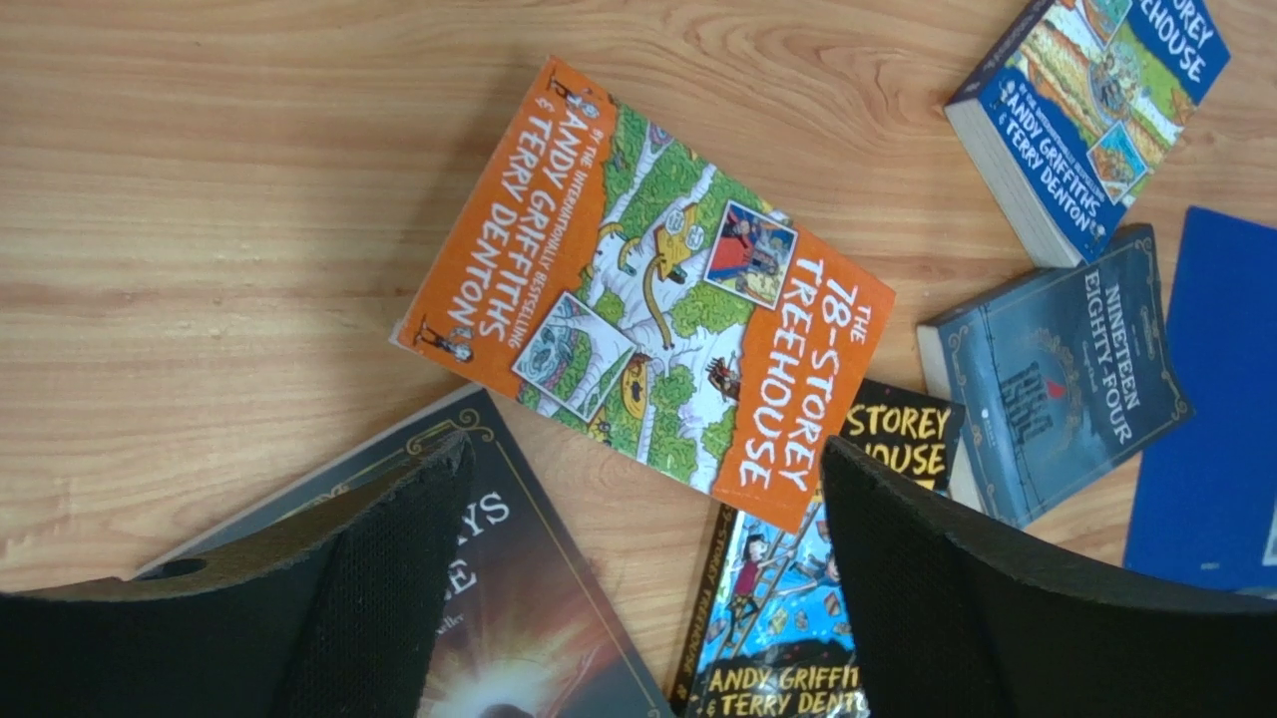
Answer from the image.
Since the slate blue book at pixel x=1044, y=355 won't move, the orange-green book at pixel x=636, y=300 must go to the right in the image to meet it.
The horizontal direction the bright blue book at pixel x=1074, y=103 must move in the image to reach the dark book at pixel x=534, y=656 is left.
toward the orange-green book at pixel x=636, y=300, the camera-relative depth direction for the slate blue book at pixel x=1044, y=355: closer
